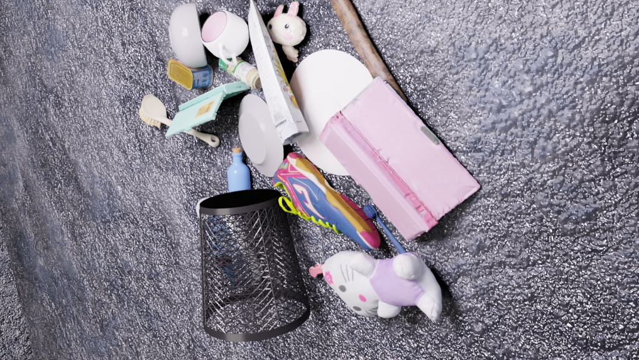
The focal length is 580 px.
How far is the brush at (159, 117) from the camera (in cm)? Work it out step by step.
Edges: (143, 97), (218, 146)
True span across the line of sight ≈ 21.3 cm
Span in the image = √((218 - 143)² + (146 - 97)²) = 90 px
Distance = focal length × true span / span in the image = 580 × 21.3 / 90 = 137.3 cm
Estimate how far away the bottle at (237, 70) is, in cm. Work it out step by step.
Edges: (219, 59), (261, 86)
True span across the line of sight ≈ 10.2 cm
Span in the image = √((261 - 219)² + (86 - 59)²) = 50 px
Distance = focal length × true span / span in the image = 580 × 10.2 / 50 = 118.3 cm
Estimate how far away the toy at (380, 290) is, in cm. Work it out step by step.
Edges: (325, 281), (440, 286)
True span across the line of sight ≈ 19.2 cm
Span in the image = √((440 - 325)² + (286 - 281)²) = 115 px
Distance = focal length × true span / span in the image = 580 × 19.2 / 115 = 96.8 cm
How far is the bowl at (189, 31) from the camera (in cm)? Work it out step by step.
Edges: (180, 5), (192, 68)
True span across the line of sight ≈ 13.4 cm
Span in the image = √((192 - 180)² + (68 - 5)²) = 64 px
Distance = focal length × true span / span in the image = 580 × 13.4 / 64 = 121.4 cm
